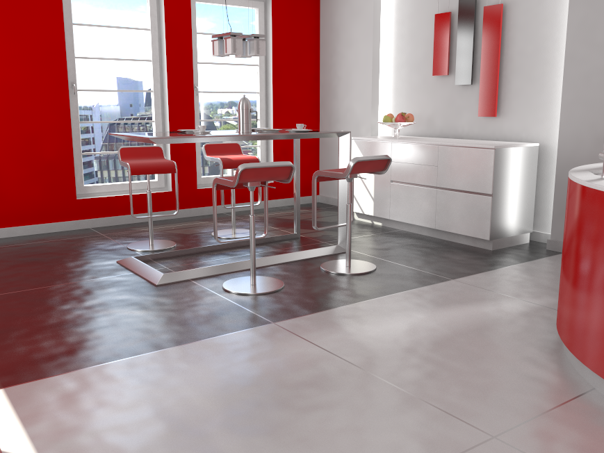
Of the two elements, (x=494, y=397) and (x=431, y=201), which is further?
(x=431, y=201)

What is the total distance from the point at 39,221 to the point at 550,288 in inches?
179

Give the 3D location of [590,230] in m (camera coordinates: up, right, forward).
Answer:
(-0.02, 1.23, 2.62)

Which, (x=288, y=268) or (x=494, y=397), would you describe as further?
(x=288, y=268)

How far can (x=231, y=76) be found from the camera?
6.97 m

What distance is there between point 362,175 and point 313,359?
12.0 ft

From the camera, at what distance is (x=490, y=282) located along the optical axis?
4.26m

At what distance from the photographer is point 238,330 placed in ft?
11.0

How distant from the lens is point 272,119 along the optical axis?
23.7 ft

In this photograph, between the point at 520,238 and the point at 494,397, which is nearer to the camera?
the point at 494,397

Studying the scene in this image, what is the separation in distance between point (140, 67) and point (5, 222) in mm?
2037

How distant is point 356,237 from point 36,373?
3398mm

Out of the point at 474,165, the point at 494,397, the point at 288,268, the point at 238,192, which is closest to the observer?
the point at 494,397

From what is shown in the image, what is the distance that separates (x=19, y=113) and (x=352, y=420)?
464 centimetres

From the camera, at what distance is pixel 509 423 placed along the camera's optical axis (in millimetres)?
2373

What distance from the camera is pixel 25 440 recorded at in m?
2.26

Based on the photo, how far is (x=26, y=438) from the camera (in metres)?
2.28

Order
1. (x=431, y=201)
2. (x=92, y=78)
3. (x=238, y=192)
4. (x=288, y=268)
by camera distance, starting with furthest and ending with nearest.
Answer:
(x=238, y=192) → (x=92, y=78) → (x=431, y=201) → (x=288, y=268)

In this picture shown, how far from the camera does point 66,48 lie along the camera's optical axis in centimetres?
590

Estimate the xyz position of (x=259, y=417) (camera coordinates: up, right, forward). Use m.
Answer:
(-0.75, -0.17, 2.42)

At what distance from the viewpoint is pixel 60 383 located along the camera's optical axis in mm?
2722

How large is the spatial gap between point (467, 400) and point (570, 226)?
964 mm

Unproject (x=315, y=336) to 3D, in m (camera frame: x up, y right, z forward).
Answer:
(-0.58, 0.07, 3.27)
